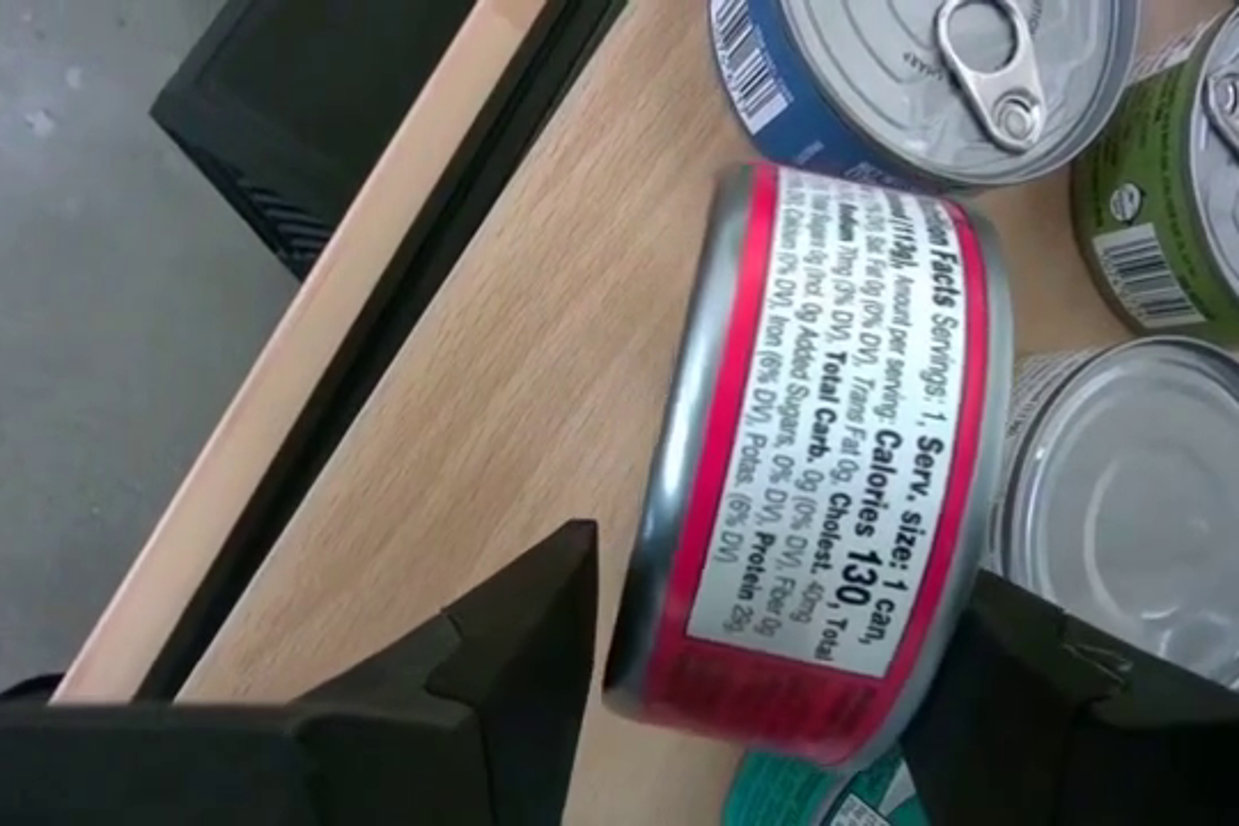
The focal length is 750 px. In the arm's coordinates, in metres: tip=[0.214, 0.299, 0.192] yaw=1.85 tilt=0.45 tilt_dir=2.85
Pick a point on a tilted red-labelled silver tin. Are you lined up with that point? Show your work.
Tilted red-labelled silver tin: at (817, 469)
Where the gripper would land: (731, 549)
Error right in the picture ≈ -0.004 m
Error up in the picture ≈ 0.014 m
Picture right, in the arm's axes = (cos(yaw), sin(yaw)) = (cos(1.85), sin(1.85)) = (-0.276, 0.961)
Picture up, in the arm's axes = (-sin(yaw), cos(yaw)) = (-0.961, -0.276)
Move = error right × picture right + error up × picture up = -0.004 × (-0.276, 0.961) + 0.014 × (-0.961, -0.276) = (-0.012, -0.008) m
Target = tip + move = (0.214, 0.299) + (-0.012, -0.008) = (0.202, 0.291) m
Length of the move = √((-0.012)² + (-0.008)²) = 0.014 m
Lined up (within 0.02 m)? 0.014 < 0.02, so yes
